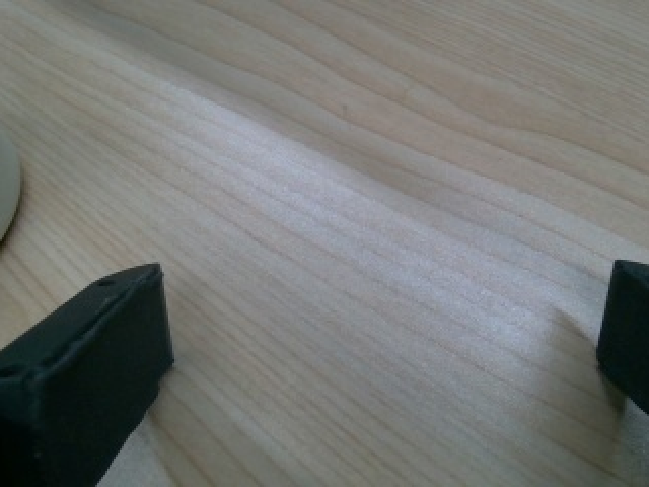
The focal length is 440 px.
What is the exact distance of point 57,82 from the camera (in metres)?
0.139

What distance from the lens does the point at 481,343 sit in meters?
0.097

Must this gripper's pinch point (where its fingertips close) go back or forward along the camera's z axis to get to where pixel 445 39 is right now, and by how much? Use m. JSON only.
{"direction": "forward", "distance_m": 0.030}

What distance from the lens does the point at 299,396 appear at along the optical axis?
0.094 m

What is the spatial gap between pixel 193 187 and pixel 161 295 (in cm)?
4.7

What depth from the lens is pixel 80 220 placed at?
116 millimetres

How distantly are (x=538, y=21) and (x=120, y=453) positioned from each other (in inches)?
6.75

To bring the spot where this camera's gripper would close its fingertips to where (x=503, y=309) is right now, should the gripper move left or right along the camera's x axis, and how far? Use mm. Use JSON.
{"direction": "right", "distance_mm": 28}

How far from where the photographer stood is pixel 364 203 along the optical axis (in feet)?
0.377

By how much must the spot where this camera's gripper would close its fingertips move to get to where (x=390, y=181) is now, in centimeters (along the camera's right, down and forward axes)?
(0.4, -2.3, 0.6)

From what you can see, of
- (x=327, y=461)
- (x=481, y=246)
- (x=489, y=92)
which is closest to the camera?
(x=327, y=461)

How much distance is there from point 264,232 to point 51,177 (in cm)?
6.2

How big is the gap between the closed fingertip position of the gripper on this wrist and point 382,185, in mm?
23

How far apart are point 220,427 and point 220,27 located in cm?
12.5

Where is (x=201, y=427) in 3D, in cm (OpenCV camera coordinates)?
(-2.5, 3.8, 9.2)

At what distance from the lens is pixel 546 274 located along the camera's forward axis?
0.340 ft

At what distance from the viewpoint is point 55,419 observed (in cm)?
5.4

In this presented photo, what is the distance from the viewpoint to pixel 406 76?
0.444ft

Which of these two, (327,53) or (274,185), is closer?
(274,185)

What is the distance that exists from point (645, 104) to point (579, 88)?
20mm

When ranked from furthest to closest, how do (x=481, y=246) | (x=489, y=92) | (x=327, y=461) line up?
(x=489, y=92) → (x=481, y=246) → (x=327, y=461)

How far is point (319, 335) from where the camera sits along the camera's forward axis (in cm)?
9.9

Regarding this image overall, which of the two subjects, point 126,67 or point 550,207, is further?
point 126,67

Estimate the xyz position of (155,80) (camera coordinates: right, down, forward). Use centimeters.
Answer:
(-5.2, -5.1, 13.8)

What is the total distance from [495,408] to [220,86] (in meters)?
0.116

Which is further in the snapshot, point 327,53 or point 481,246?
point 327,53

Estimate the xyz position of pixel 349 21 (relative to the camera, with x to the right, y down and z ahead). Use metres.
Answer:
(0.009, -0.075, 0.148)
